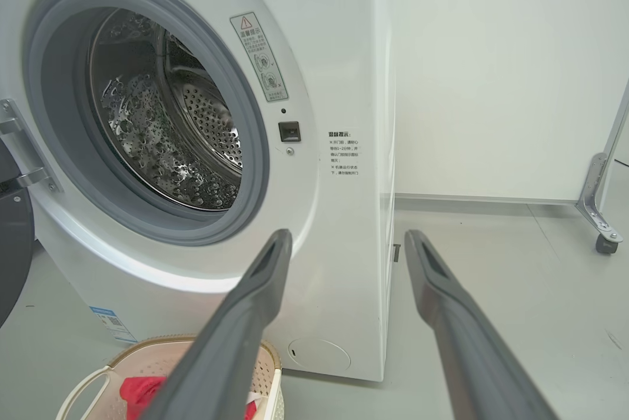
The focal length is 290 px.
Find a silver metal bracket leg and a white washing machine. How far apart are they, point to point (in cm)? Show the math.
Silver metal bracket leg: pixel (609, 239), depth ≈ 73.4 cm
White washing machine: pixel (199, 134), depth ≈ 74.2 cm
Gap across the image ≈ 110.1 cm
Depth gap = 74.2 - 73.4 = 0.8 cm
Straight-line distance = √(gap across the image² + depth gap²) = √(110.1² + 0.8²) = 110.1 cm
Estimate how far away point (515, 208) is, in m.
1.000
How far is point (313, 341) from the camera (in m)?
0.468
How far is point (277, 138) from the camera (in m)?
0.311
